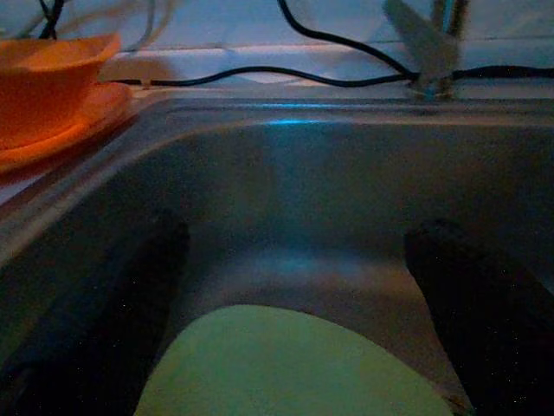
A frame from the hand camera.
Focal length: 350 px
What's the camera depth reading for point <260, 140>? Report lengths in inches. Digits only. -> 12.2
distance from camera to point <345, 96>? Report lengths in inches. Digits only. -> 13.3
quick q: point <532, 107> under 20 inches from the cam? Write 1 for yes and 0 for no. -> 1
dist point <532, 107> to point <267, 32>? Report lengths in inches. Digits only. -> 9.9
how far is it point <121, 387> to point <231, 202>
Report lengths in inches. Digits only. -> 10.2
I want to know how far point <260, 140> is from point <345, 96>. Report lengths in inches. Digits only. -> 3.9
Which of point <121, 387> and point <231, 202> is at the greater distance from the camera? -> point <231, 202>
